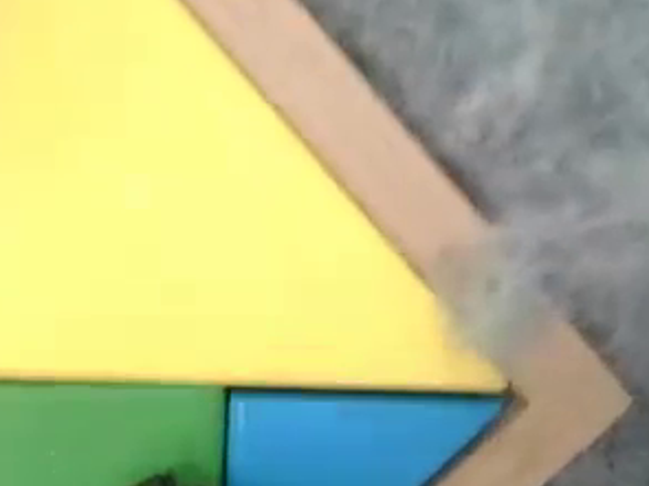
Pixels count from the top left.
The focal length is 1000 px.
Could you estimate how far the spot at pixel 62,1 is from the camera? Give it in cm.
11.3 cm

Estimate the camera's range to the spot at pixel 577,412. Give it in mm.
129 mm

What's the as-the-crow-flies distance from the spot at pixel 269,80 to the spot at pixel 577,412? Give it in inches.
2.2 in

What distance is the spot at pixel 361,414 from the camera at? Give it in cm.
12.3 cm

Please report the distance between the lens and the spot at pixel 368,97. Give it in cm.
12.0 cm

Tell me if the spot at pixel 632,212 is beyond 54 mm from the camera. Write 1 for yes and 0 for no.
1

